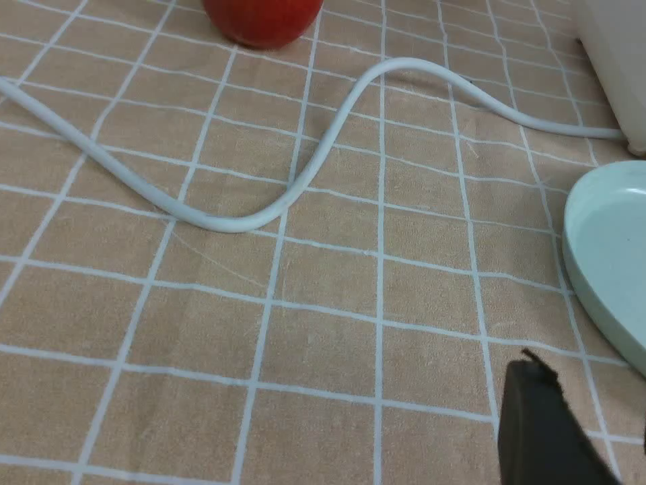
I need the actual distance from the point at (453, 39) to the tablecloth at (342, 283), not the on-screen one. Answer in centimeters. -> 28.0 centimetres
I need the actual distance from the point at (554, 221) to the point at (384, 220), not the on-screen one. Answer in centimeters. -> 10.7 centimetres
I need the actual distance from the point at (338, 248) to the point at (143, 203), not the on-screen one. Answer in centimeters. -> 8.7 centimetres
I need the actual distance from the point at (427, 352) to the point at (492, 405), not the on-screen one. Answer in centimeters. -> 3.3 centimetres
